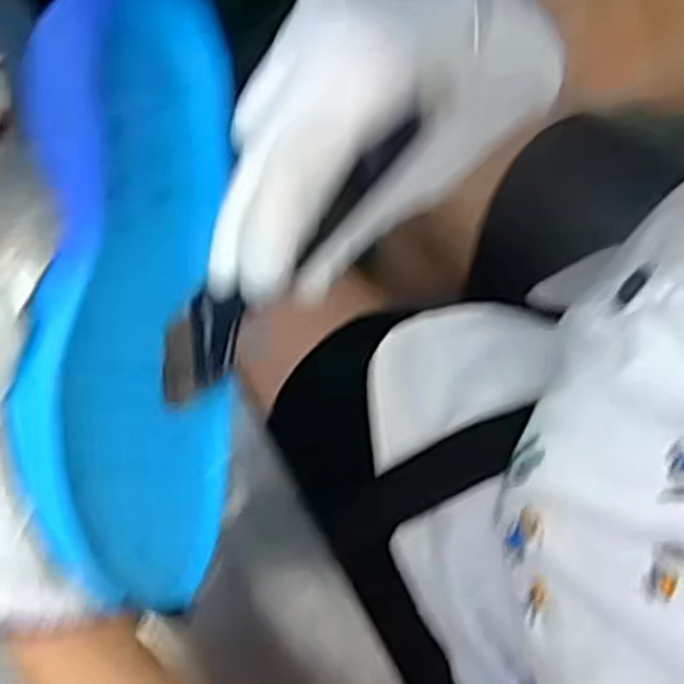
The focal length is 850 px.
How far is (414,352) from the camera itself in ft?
1.48

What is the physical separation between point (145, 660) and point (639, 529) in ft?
0.59

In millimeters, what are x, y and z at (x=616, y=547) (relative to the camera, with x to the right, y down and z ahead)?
(86, 65, 271)

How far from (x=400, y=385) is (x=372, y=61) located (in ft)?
0.69

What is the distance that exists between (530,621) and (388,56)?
19.9 centimetres

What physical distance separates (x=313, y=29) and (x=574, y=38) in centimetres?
10.4

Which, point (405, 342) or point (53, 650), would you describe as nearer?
point (53, 650)

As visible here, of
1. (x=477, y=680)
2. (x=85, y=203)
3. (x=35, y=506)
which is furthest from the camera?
(x=477, y=680)

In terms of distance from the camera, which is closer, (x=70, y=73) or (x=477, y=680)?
(x=70, y=73)

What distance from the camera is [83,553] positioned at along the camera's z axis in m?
0.27

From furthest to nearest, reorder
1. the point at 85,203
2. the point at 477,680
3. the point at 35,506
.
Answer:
the point at 477,680, the point at 85,203, the point at 35,506

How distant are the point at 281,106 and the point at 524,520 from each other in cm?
17.4

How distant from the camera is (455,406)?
43.4 centimetres

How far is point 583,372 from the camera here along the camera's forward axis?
329 mm

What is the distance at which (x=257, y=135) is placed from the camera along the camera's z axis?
0.29 m

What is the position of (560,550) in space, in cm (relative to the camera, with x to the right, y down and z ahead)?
(7.5, 7.2, 29.3)

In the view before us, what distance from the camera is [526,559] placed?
0.31m

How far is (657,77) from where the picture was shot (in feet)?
1.16

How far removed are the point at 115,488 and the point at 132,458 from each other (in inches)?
0.58

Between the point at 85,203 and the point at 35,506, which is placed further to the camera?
the point at 85,203

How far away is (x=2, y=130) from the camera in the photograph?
2.033 ft

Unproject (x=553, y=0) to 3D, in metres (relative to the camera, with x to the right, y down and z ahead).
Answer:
(0.078, -0.127, 0.329)

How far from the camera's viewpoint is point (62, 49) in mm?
320
